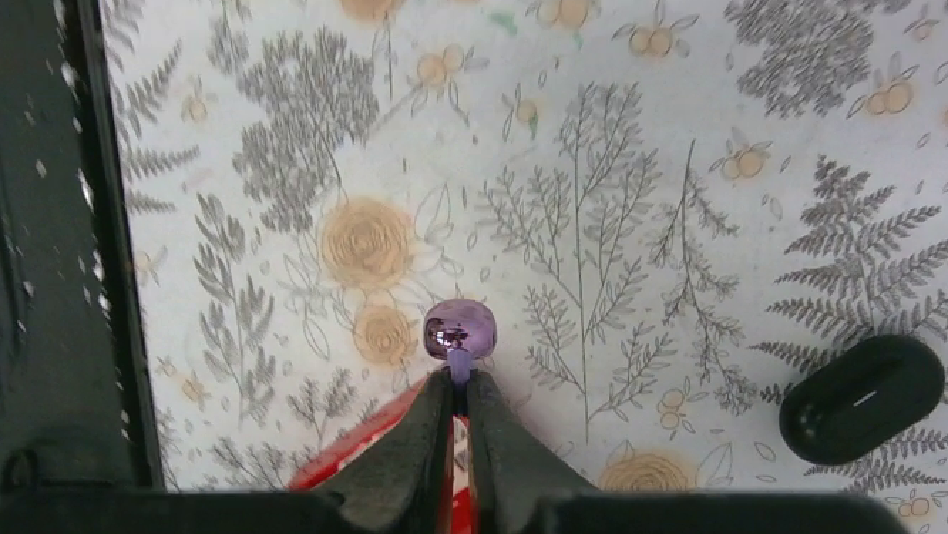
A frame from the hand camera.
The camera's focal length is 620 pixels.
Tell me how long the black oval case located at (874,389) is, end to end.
6.7 centimeters
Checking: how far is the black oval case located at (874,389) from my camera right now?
24.5 centimeters
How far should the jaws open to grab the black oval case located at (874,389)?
3.7 centimeters
